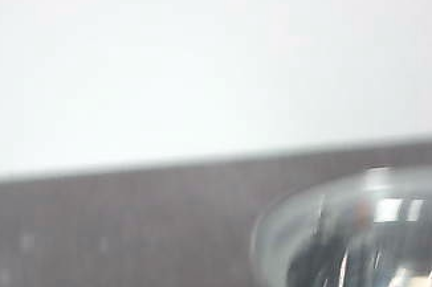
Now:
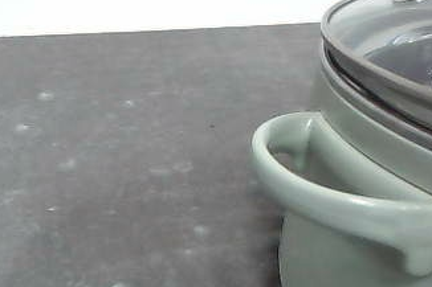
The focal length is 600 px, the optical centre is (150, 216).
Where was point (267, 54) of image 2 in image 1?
[228, 190]
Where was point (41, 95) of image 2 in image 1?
[23, 243]
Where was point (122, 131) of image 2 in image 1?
[98, 277]
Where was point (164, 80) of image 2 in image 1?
[136, 220]
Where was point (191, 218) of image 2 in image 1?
out of view
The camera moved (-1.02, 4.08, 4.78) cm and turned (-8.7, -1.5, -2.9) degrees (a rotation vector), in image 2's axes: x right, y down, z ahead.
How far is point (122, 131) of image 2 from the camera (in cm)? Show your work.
Same point in image 1: (98, 277)
Lens distortion: small
With the camera's turn undone = (98, 277) rotated by (8.7, 1.5, 2.9) degrees = (113, 183)
Shift in y = 183 - 131 = 52 px
Pixels from centre = 183 - 216 = -33 px
Depth = (focal length * move down - pixels from centre * move ahead) / shift = (600 * 4.08 - (-33) * 4.78) / 52 = (2448 - (-157.74)) / 52 = 2605.74 / 52 = 50.1 cm
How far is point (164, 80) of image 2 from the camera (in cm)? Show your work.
Same point in image 1: (136, 220)
Lens distortion: small
With the camera's turn undone = (136, 220) rotated by (8.7, 1.5, 2.9) degrees = (154, 128)
Shift in y = 128 - 80 = 48 px
Pixels from centre = 128 - 216 = -88 px
Depth = (focal length * move down - pixels from centre * move ahead) / shift = (600 * 4.08 - (-88) * 4.78) / 48 = (2448 - (-420.64)) / 48 = 2868.64 / 48 = 59.8 cm
